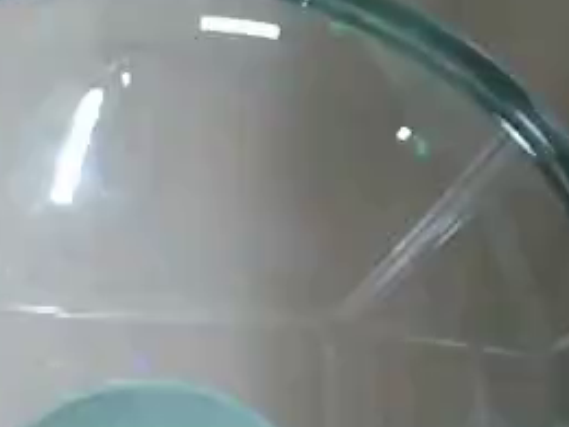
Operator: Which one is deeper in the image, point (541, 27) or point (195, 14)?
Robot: Point (541, 27).
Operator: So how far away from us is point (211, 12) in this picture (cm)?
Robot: 20.5 cm.
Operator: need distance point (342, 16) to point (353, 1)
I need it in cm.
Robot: 0.4 cm.
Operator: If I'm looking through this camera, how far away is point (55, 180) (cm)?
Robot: 22.0 cm.
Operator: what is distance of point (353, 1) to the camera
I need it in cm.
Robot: 18.8 cm.
